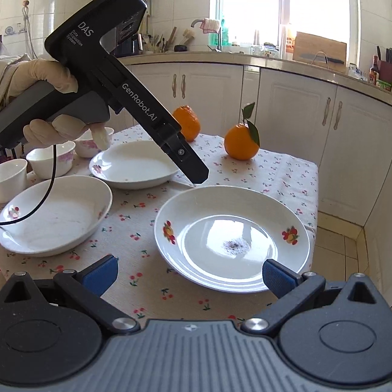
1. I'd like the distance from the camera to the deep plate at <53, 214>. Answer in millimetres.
286 millimetres.
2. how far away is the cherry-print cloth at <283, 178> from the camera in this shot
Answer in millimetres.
432 millimetres.
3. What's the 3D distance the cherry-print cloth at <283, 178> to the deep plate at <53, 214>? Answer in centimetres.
41.9 centimetres.
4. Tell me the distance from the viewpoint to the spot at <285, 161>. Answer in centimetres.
50.3 centimetres.
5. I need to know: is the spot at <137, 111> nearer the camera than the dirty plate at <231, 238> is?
Yes.
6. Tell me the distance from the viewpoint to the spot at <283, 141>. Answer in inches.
41.7 inches.
